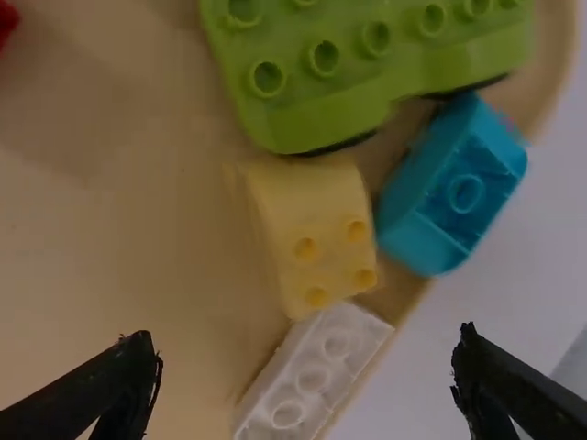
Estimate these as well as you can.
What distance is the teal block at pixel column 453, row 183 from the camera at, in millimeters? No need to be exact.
Somewhere near 115 millimeters.
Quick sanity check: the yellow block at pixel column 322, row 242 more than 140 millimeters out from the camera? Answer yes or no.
No
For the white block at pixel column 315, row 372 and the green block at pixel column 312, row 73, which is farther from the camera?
The white block is farther.
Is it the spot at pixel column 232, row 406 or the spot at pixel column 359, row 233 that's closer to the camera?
the spot at pixel column 359, row 233
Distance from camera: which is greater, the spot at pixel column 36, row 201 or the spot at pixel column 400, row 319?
The more distant is the spot at pixel column 400, row 319.
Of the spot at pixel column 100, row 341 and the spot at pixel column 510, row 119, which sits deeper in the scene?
the spot at pixel column 510, row 119
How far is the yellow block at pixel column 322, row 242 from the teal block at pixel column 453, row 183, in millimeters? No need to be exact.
Approximately 47 millimeters.
